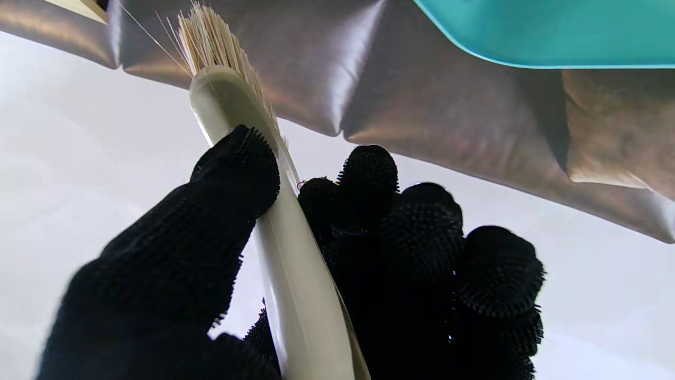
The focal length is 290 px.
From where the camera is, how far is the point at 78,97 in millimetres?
464

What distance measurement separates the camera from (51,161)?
46.7 cm

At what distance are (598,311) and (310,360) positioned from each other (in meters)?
0.403

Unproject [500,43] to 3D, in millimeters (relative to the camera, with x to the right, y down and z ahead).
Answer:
(115, -107, 194)

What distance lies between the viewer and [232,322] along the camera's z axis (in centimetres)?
42.1

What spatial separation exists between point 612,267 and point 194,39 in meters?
0.448

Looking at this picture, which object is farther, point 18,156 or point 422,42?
point 18,156

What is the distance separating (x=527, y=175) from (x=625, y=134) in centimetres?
10.8

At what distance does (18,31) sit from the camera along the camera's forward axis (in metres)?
0.483

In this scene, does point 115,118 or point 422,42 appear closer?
point 422,42

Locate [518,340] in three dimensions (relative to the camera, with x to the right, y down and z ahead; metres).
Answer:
(0.056, 0.041, 0.085)

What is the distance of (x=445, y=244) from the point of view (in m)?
0.081

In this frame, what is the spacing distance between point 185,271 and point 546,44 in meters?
0.240

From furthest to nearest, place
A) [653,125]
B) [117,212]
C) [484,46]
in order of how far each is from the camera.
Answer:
1. [117,212]
2. [653,125]
3. [484,46]

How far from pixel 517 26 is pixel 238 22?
374mm

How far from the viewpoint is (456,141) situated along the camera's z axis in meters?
0.349

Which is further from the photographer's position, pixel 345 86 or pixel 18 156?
pixel 18 156

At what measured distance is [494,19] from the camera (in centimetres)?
19.0

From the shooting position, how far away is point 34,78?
472 millimetres

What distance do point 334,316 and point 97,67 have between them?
58.8cm

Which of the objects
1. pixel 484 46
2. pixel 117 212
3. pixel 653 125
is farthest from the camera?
pixel 117 212

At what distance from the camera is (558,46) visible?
0.180m

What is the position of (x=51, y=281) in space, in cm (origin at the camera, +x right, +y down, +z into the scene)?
(-45.0, 12.9, 46.0)
